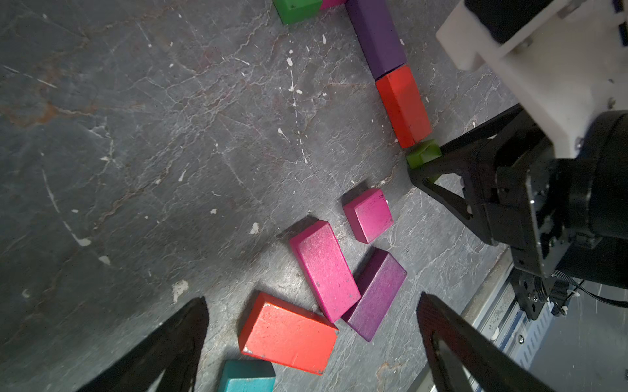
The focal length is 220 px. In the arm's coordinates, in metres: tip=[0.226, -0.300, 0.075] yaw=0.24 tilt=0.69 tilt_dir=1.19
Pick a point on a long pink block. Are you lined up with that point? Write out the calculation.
Long pink block: pixel (315, 245)
Spot straight below the gripper: (274, 272)
Gap right in the picture ~ 0.023 m
Gap up in the picture ~ 0.018 m
Picture right, in the arm's axes = (cos(yaw), sin(yaw)) = (cos(0.24), sin(0.24)) = (0.971, 0.238)
Picture up, in the arm's axes = (-sin(yaw), cos(yaw)) = (-0.238, 0.971)
Move = gap right * picture right + gap up * picture up = 0.023 * (0.971, 0.238) + 0.018 * (-0.238, 0.971) = (0.018, 0.023) m
Goal = tip + move = (0.226, -0.300) + (0.018, 0.023) = (0.244, -0.277) m
Length of the move = sqrt(0.018**2 + 0.023**2) = 0.029 m
Lined up (within 0.02 m)? 0.029 >= 0.02, so no
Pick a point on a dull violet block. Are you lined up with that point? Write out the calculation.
Dull violet block: pixel (382, 276)
Spot straight below the gripper: (274, 272)
Gap right in the picture ~ 0.083 m
Gap up in the picture ~ -0.010 m
Picture right, in the arm's axes = (cos(yaw), sin(yaw)) = (cos(0.24), sin(0.24)) = (0.971, 0.238)
Picture up, in the arm's axes = (-sin(yaw), cos(yaw)) = (-0.238, 0.971)
Move = gap right * picture right + gap up * picture up = 0.083 * (0.971, 0.238) + (-0.010) * (-0.238, 0.971) = (0.083, 0.010) m
Goal = tip + move = (0.226, -0.300) + (0.083, 0.010) = (0.309, -0.290) m
Length of the move = sqrt(0.083**2 + 0.010**2) = 0.084 m
Lined up (within 0.02 m)? 0.084 >= 0.02, so no
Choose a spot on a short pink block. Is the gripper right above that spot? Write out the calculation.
Short pink block: pixel (367, 211)
Spot straight below the gripper: (274, 272)
Gap right in the picture ~ 0.067 m
Gap up in the picture ~ 0.038 m
Picture right, in the arm's axes = (cos(yaw), sin(yaw)) = (cos(0.24), sin(0.24)) = (0.971, 0.238)
Picture up, in the arm's axes = (-sin(yaw), cos(yaw)) = (-0.238, 0.971)
Move = gap right * picture right + gap up * picture up = 0.067 * (0.971, 0.238) + 0.038 * (-0.238, 0.971) = (0.056, 0.053) m
Goal = tip + move = (0.226, -0.300) + (0.056, 0.053) = (0.282, -0.247) m
Length of the move = sqrt(0.056**2 + 0.053**2) = 0.077 m
Lined up (within 0.02 m)? 0.077 >= 0.02, so no
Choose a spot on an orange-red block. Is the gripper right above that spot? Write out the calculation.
Orange-red block: pixel (286, 335)
Spot straight below the gripper: (274, 272)
Gap right in the picture ~ 0.004 m
Gap up in the picture ~ -0.034 m
Picture right, in the arm's axes = (cos(yaw), sin(yaw)) = (cos(0.24), sin(0.24)) = (0.971, 0.238)
Picture up, in the arm's axes = (-sin(yaw), cos(yaw)) = (-0.238, 0.971)
Move = gap right * picture right + gap up * picture up = 0.004 * (0.971, 0.238) + (-0.034) * (-0.238, 0.971) = (0.012, -0.032) m
Goal = tip + move = (0.226, -0.300) + (0.012, -0.032) = (0.238, -0.332) m
Length of the move = sqrt(0.012**2 + (-0.032)**2) = 0.034 m
Lined up (within 0.02 m)? 0.034 >= 0.02, so no
